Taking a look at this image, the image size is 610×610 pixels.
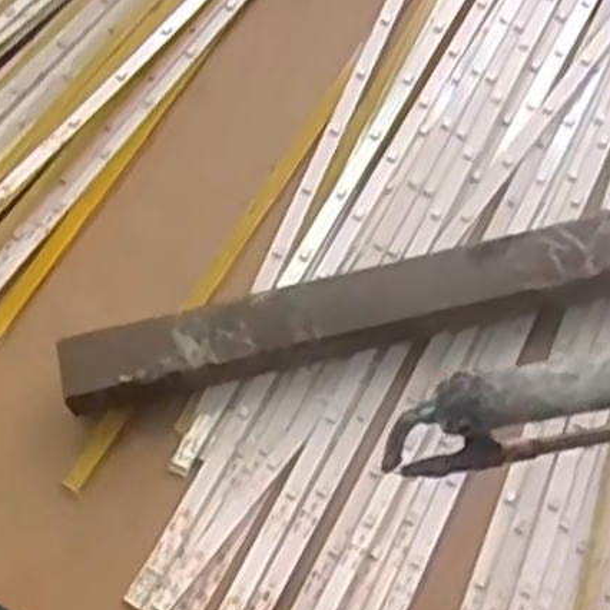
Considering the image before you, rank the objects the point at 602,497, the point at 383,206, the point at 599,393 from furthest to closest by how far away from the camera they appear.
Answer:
the point at 383,206, the point at 602,497, the point at 599,393

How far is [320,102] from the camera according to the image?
0.353 metres

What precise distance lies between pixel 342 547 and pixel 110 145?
0.158 metres

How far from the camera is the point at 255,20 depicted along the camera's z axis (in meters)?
0.372

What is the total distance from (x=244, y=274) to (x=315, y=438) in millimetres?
60

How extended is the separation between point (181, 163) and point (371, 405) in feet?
0.357

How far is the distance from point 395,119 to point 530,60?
53 millimetres

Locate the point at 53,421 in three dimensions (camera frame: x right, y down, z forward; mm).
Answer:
(-76, 35, 307)

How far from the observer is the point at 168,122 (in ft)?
1.171

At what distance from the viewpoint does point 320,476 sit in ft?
0.974

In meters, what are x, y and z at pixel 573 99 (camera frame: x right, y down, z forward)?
(0.091, -0.070, 0.348)

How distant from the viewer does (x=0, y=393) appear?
12.25 inches

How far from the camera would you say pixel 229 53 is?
0.367m

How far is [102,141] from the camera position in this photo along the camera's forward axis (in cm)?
35.0

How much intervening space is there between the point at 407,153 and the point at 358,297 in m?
0.067

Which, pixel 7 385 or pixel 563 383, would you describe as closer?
pixel 563 383

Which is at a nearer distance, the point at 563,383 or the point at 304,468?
the point at 563,383

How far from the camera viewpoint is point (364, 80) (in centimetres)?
35.3

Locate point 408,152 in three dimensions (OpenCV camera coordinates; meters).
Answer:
(0.035, -0.051, 0.344)

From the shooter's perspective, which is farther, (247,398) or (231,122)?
(231,122)

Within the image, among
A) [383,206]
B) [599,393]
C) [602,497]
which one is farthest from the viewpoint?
[383,206]

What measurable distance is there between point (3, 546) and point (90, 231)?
10.4cm

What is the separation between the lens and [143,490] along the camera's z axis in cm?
29.7
